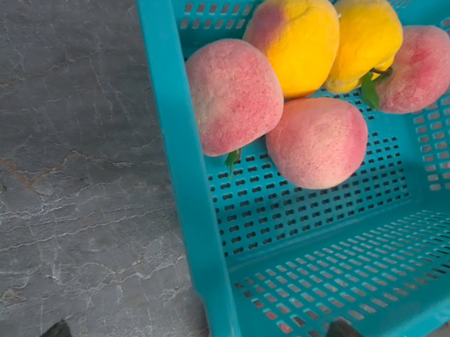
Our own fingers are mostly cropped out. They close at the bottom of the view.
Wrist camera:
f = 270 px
I need to know whether the yellow-orange toy peach at [292, 29] is less than 35cm from the hand's fingertips. -> yes
I need to know whether the pink peach at [234, 82] is less than 28cm from the hand's fingertips. -> yes
I need to know whether the blushed peach at [415, 84] is less than 16cm from the hand's fingertips. -> no
I need to know whether the teal basket at [383, 252] is less than 50cm from the hand's fingertips. -> yes
